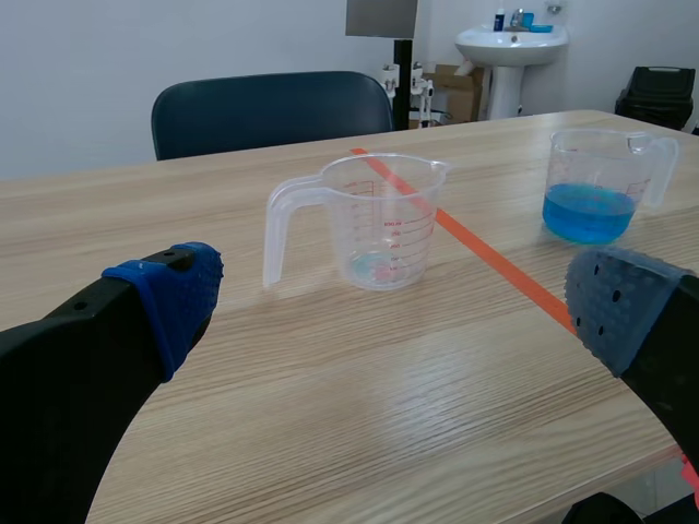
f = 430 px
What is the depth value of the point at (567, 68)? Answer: 206.1 centimetres.
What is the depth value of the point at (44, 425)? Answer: 6.1 centimetres.
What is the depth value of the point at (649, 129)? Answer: 74.0 centimetres.
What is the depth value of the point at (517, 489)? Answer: 20.5 centimetres.
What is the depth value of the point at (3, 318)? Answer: 32.2 centimetres.
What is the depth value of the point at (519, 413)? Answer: 24.2 centimetres.
